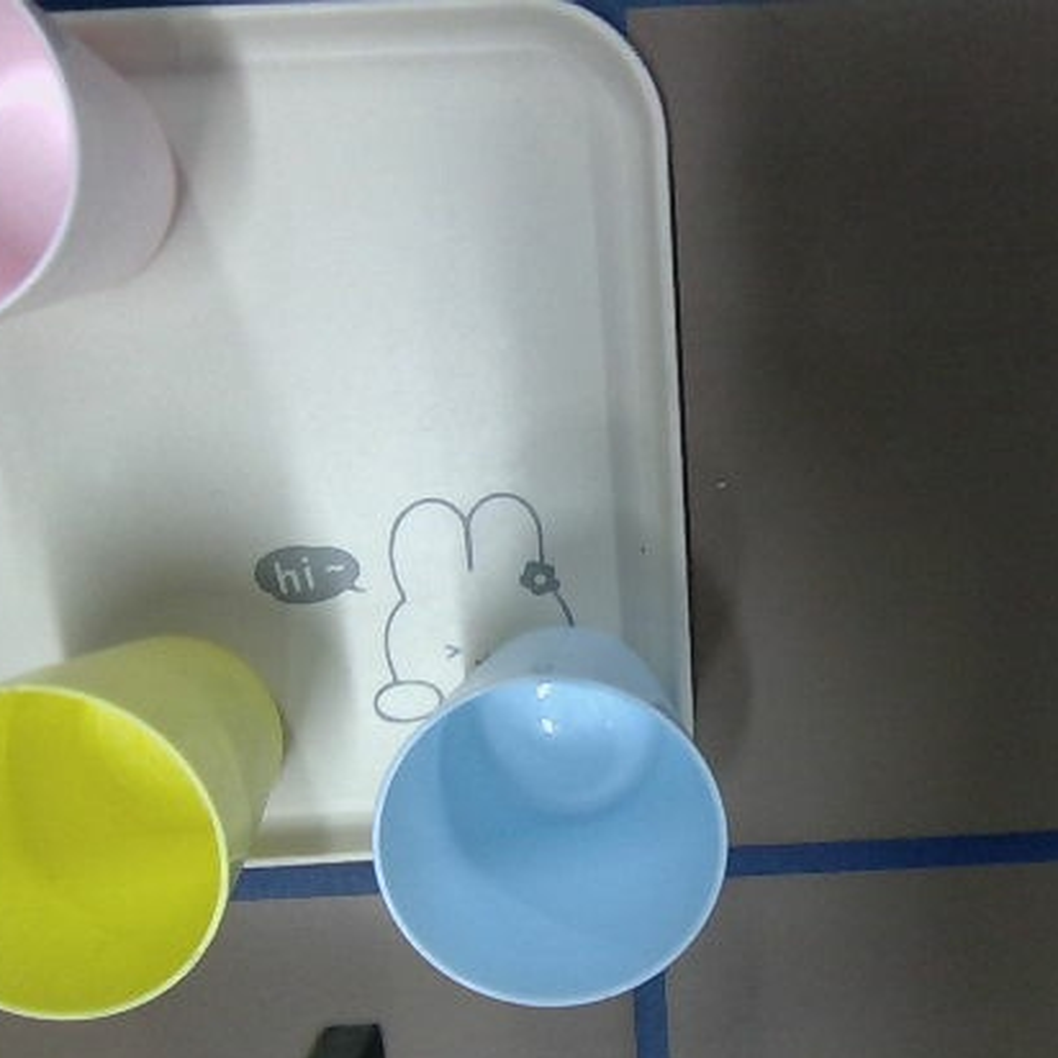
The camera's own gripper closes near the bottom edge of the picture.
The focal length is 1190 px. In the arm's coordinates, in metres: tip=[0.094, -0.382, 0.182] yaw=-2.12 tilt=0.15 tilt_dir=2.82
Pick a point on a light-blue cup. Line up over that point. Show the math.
Light-blue cup: at (548, 815)
Where the gripper would land: (708, 775)
Gap right in the image ≈ -0.039 m
Gap up in the image ≈ -0.033 m
Image right, in the arm's axes = (cos(yaw), sin(yaw)) = (cos(-2.12), sin(-2.12)) = (-0.522, -0.853)
Image up, in the arm's axes = (-sin(yaw), cos(yaw)) = (0.853, -0.522)
Move = gap right × image right + gap up × image up = -0.039 × (-0.522, -0.853) + (-0.033) × (0.853, -0.522) = (-0.008, 0.050) m
Target = tip + move = (0.094, -0.382) + (-0.008, 0.050) = (0.086, -0.332) m
Distance to move = √((-0.008)² + 0.050²) = 0.051 m
Lined up already (within 0.02 m)? 0.051 ≥ 0.02, so no
